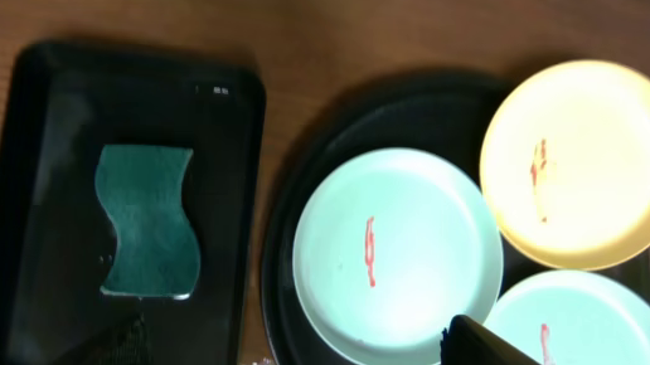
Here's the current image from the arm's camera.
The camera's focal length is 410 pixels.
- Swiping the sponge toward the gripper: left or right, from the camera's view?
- right
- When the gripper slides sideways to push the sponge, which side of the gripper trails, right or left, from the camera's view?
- right
